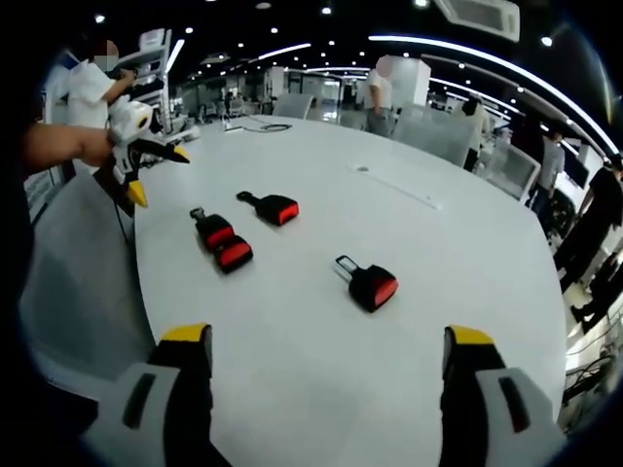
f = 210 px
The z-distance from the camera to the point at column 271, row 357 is 0.184m.
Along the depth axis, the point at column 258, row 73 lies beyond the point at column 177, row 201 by 4.274m.
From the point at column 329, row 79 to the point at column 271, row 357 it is 6.429m.
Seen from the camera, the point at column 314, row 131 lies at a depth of 0.987m.
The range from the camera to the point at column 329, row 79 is 4.576m.
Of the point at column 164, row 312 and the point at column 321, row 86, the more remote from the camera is the point at column 321, row 86.
